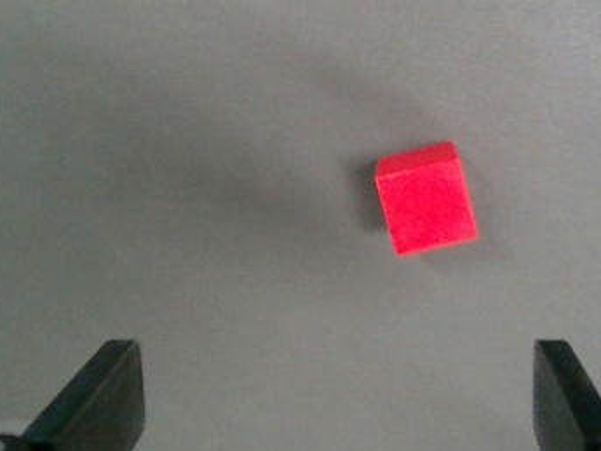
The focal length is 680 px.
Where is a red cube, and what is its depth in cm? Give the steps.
Position in the image: (424, 190)
Opposite edges: (413, 150), (437, 248)
Span in pixels = sqrt((437 - 413)^2 + (248 - 150)^2) = 101 px
Real span ≈ 4.4 cm
Distance from the camera = focal length * real span / span in pixels = 680 * 4.4 / 101 = 29.6 cm
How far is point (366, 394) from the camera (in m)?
0.328
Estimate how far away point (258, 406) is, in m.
0.330
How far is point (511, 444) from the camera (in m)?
0.329
